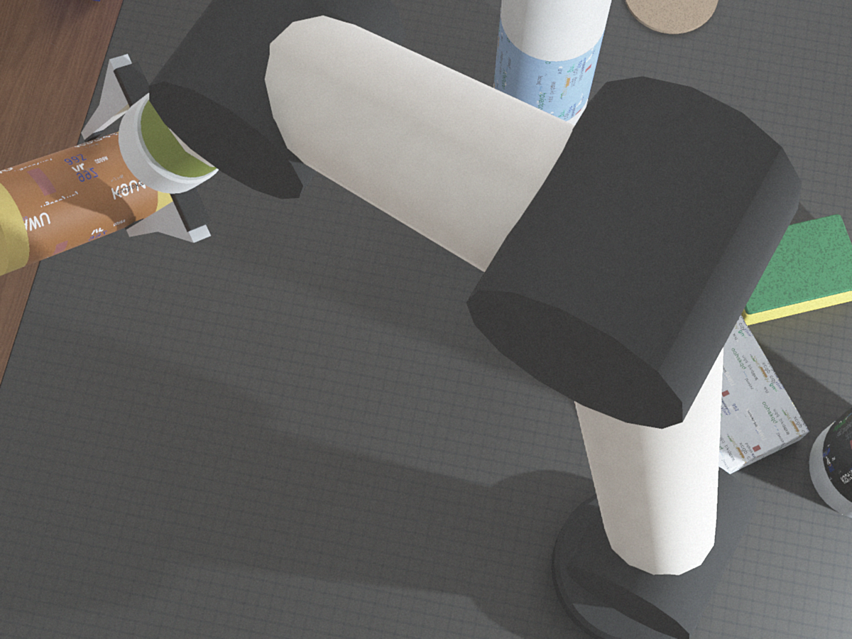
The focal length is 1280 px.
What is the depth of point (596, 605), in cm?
102.6
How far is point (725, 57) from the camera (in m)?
1.227
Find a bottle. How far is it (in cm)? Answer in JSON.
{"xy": [69, 201], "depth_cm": 83.7}
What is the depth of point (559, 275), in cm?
47.7
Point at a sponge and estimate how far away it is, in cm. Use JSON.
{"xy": [804, 271], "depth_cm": 111.5}
